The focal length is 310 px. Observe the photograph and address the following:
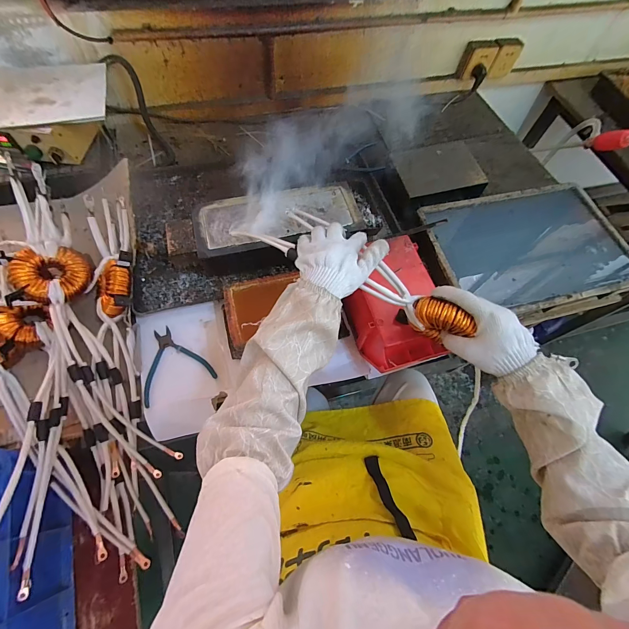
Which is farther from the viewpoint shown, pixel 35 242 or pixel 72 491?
pixel 35 242

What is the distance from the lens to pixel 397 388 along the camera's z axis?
704 millimetres

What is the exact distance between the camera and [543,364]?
1.216 feet

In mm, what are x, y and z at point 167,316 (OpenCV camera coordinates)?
(-291, 5, 622)

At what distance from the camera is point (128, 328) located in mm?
585

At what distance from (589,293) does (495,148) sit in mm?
541

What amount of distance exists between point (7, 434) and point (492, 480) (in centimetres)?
151.0

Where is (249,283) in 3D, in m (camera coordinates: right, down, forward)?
(-0.124, -0.060, 0.602)

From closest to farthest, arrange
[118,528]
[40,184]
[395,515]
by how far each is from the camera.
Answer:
[395,515] < [118,528] < [40,184]

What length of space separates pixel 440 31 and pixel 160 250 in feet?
3.214

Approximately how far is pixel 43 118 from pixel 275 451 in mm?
834

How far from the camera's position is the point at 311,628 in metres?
0.191

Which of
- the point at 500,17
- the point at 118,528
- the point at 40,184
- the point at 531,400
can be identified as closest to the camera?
the point at 531,400

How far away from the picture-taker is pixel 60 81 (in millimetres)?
723

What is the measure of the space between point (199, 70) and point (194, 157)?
22.6 cm

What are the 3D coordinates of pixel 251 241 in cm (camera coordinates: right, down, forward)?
(-12.4, -14.4, 62.3)

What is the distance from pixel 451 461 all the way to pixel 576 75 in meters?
1.406

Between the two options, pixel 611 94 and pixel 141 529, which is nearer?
pixel 141 529

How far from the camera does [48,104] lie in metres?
0.681

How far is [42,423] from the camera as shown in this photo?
0.494 meters

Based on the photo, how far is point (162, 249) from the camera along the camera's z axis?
0.638m

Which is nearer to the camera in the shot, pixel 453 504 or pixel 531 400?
pixel 531 400

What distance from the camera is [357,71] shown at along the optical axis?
0.932 meters
